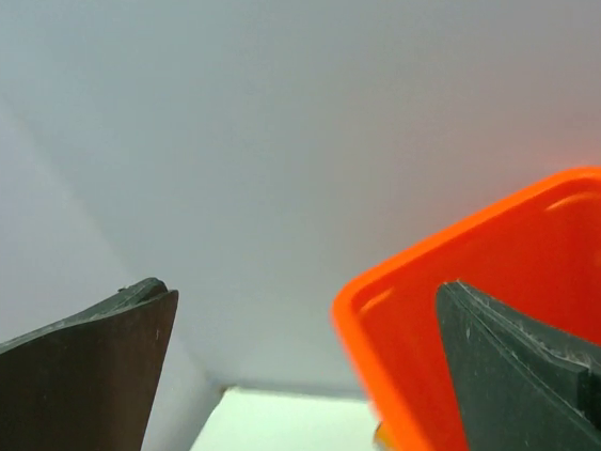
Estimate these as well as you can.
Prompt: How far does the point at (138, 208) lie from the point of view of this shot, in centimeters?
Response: around 73.9 centimeters

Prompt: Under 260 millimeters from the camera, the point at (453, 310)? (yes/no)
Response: yes

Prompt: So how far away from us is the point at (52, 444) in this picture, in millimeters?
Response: around 82 millimeters

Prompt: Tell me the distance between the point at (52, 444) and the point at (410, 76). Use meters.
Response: around 0.450 meters

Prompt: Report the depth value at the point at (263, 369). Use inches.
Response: around 34.2 inches

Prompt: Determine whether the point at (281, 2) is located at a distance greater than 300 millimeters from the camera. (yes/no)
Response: yes

